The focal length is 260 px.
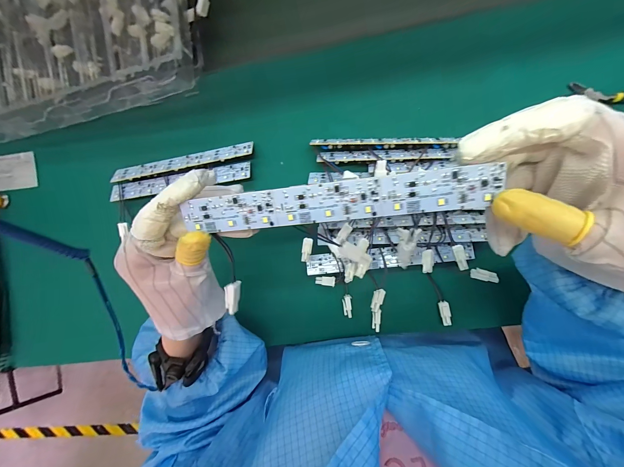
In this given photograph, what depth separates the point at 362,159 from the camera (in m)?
0.303

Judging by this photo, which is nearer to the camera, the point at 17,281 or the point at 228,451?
the point at 228,451

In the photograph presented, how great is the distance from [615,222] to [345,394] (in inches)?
7.75

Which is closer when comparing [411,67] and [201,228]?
[201,228]

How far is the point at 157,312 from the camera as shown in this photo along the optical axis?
202mm

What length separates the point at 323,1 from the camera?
1.515 feet

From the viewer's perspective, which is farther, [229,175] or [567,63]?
[567,63]

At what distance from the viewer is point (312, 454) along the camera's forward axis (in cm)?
18.7

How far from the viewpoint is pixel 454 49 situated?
0.442 meters

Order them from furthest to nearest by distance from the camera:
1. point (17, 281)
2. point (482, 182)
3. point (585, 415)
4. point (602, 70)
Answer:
1. point (602, 70)
2. point (17, 281)
3. point (585, 415)
4. point (482, 182)

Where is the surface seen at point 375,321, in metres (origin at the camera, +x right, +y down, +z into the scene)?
(0.076, 0.106, 0.317)

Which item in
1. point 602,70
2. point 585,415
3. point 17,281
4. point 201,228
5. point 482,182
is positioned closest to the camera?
point 482,182

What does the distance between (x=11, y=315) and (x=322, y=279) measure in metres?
0.464

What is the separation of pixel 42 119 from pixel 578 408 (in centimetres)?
61.5

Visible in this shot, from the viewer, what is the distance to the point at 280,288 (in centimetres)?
32.1

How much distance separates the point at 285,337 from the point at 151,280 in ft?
0.602

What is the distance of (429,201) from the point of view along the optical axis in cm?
15.0

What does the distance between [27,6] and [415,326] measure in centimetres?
64.0

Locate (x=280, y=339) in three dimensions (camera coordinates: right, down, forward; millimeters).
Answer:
(-38, 128, 319)

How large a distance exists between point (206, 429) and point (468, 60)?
64.5cm

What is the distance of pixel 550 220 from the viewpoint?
0.130 meters

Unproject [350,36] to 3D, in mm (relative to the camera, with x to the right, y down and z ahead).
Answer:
(71, -361, 481)

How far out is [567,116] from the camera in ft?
0.395
